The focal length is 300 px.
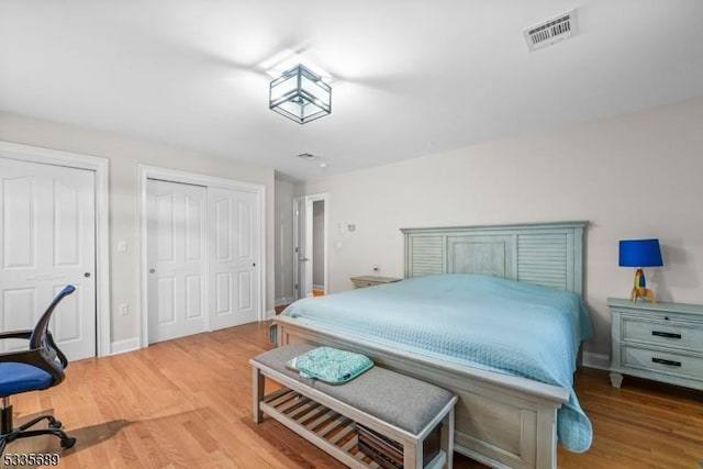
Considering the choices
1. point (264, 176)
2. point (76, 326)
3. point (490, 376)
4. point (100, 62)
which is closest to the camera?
point (490, 376)

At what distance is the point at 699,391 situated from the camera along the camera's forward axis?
94.0 inches

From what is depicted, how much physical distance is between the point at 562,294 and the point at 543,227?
70cm

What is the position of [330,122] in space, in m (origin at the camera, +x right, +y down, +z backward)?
(-0.21, -1.10, -2.91)

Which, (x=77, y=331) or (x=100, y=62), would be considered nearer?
(x=100, y=62)

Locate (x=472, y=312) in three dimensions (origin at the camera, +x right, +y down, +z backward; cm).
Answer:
(85, 54, -208)

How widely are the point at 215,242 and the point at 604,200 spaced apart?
4428 millimetres

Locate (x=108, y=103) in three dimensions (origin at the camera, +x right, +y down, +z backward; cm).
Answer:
(-203, -109, -248)

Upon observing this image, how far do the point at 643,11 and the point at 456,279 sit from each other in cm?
238

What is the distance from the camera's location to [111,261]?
319cm

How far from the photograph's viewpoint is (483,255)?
3402 mm

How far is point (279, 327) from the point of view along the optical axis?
2.56 m

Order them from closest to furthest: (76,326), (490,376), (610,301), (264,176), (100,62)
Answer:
1. (490,376)
2. (100,62)
3. (610,301)
4. (76,326)
5. (264,176)

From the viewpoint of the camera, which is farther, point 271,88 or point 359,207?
point 359,207

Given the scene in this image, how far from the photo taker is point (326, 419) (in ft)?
6.13

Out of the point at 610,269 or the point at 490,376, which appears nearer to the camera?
the point at 490,376

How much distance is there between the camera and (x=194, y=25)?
1612 millimetres

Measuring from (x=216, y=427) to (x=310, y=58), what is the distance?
2.45m

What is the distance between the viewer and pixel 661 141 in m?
2.56

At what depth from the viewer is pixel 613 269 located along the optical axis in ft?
9.00

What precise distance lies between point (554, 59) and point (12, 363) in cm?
362

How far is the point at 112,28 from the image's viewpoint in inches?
64.1

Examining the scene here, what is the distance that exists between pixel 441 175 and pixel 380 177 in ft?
3.16
